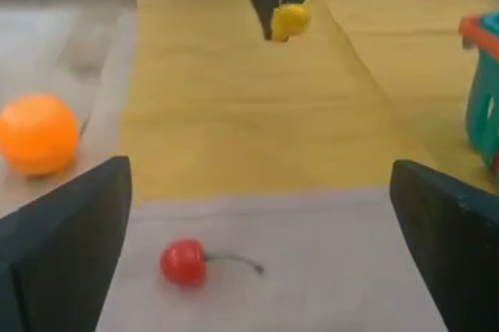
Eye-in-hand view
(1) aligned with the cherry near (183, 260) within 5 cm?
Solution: no
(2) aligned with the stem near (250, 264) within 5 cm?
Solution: no
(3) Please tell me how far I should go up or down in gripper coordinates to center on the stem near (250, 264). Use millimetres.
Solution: down: 111 mm
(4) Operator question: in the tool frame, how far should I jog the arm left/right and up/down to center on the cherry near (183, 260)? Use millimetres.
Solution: left: 32 mm, down: 97 mm
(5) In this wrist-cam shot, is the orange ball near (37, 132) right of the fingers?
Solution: no
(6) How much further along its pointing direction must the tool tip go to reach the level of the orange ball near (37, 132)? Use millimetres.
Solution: 158 mm
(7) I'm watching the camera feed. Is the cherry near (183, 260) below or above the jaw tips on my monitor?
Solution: below
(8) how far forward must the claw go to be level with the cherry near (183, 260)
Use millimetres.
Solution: 88 mm
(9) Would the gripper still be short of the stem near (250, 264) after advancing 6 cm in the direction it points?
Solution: yes
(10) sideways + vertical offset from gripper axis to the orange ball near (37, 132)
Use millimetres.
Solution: left: 132 mm, down: 54 mm
